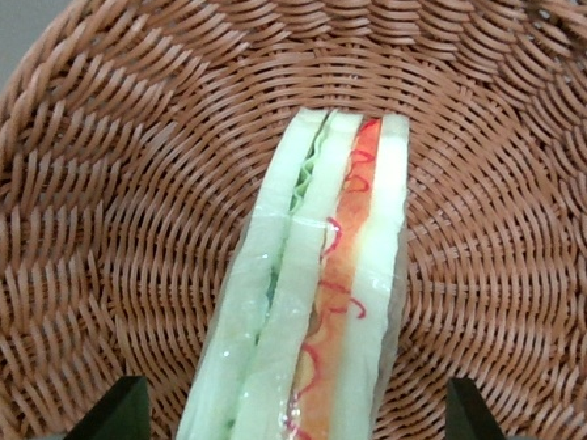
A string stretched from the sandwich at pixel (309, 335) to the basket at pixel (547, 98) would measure 0.140 m.
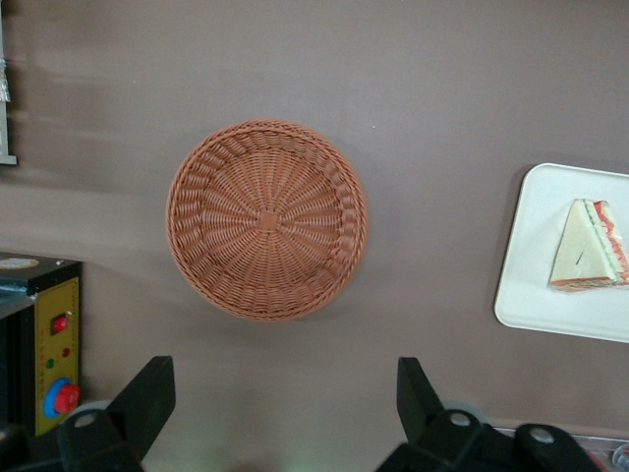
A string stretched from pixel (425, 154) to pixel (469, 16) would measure 0.206 m.
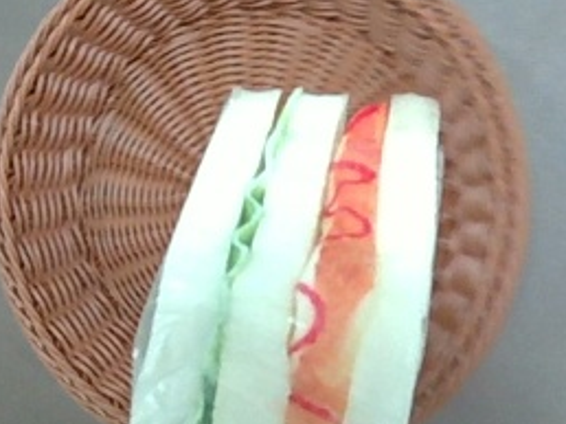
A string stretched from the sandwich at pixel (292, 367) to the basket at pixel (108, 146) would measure 0.387 m.
